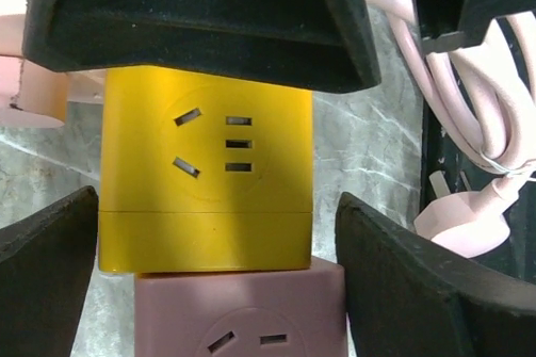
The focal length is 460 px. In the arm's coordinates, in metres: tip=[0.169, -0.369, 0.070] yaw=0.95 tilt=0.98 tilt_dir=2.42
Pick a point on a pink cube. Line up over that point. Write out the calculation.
Pink cube: pixel (240, 331)
Where the gripper would land: (215, 199)
Offset right in the image ~ 0.003 m
Offset up in the image ~ -0.032 m
Image right, in the arm's axes = (cos(yaw), sin(yaw)) = (cos(0.95), sin(0.95)) = (0.582, 0.813)
Image up, in the arm's axes = (-sin(yaw), cos(yaw)) = (-0.813, 0.582)
Move = offset right * image right + offset up * image up = 0.003 * (0.582, 0.813) + (-0.032) * (-0.813, 0.582) = (0.028, -0.016) m
New position = tip + move = (0.169, -0.369) + (0.028, -0.016) = (0.197, -0.385) m
Distance to move = sqrt(0.028**2 + (-0.016)**2) = 0.032 m
Lined up before moving (within 0.02 m)? 0.032 >= 0.02, so no
